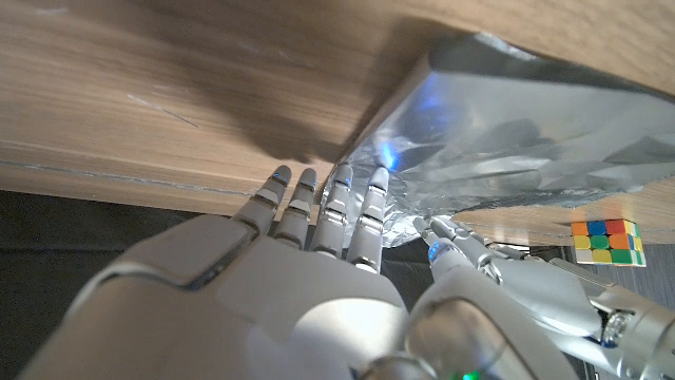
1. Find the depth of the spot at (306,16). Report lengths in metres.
roughly 0.080 metres
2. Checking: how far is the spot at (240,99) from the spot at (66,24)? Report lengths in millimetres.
roughly 63 millimetres
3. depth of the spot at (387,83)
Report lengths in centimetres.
roughly 10.7 centimetres
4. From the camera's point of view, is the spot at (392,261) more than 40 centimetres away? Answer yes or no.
yes
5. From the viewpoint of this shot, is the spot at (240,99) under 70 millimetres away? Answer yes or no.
no
